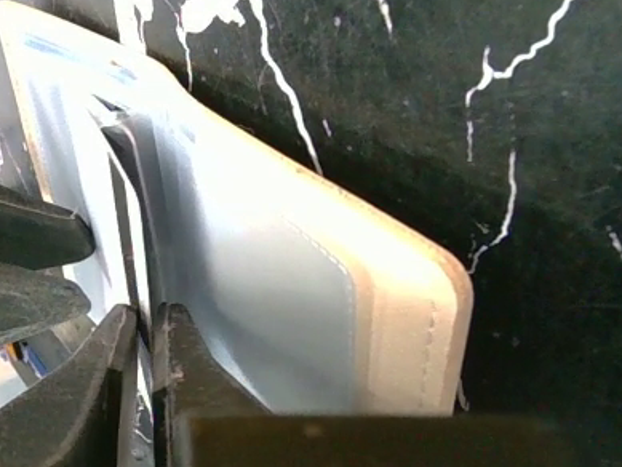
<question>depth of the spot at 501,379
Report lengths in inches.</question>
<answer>About 4.1 inches from the camera.</answer>
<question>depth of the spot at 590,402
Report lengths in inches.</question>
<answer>About 3.7 inches from the camera.</answer>
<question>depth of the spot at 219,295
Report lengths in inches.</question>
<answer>About 5.3 inches from the camera.</answer>
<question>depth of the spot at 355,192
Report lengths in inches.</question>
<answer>About 4.4 inches from the camera.</answer>
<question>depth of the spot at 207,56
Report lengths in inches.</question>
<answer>About 5.0 inches from the camera.</answer>
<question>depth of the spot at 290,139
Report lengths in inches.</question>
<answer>About 4.6 inches from the camera.</answer>
